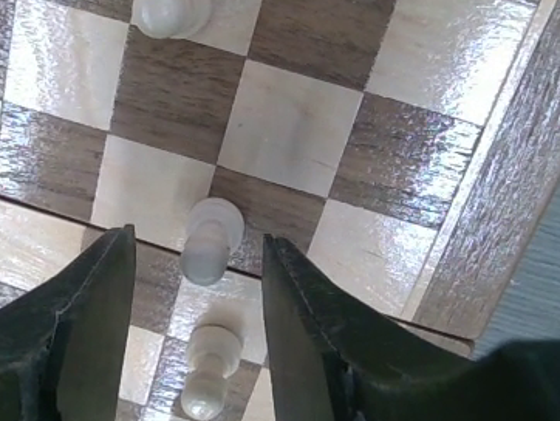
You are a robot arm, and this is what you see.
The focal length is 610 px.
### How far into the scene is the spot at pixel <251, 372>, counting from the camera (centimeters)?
18.6 centimeters

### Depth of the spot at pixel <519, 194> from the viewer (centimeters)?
16.1 centimeters

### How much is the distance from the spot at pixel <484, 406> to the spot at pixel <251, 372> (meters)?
0.151 meters

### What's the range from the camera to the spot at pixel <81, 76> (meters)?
0.152 meters

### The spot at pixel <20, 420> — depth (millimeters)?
59 millimeters

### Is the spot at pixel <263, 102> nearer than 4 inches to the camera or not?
No

